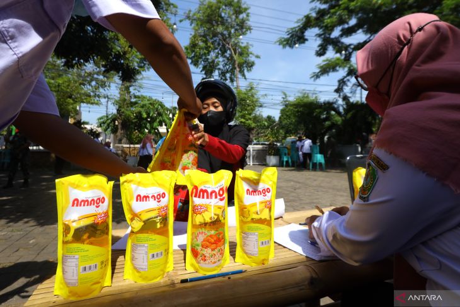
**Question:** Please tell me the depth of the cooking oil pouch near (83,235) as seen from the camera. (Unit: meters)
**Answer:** 0.720m

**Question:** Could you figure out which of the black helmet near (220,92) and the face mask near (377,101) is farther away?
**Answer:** The black helmet

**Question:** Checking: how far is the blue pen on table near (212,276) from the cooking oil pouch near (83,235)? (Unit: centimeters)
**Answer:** 31.2cm

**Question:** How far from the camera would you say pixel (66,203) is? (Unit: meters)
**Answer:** 0.722m

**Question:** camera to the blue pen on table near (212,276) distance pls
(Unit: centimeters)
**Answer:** 79.9cm

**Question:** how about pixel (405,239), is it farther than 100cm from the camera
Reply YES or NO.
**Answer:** NO

